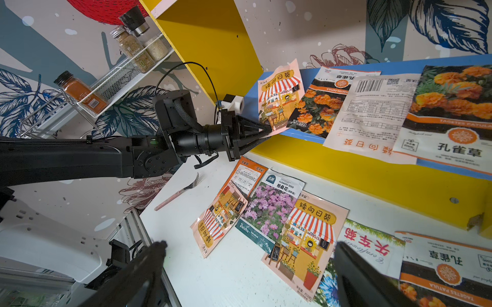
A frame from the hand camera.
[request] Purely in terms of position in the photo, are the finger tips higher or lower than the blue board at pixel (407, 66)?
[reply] lower
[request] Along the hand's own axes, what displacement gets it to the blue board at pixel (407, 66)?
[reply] right 27.9 cm, up 7.7 cm, forward 27.3 cm
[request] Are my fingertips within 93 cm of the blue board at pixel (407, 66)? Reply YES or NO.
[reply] YES
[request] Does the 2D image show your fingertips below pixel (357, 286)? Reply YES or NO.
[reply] NO
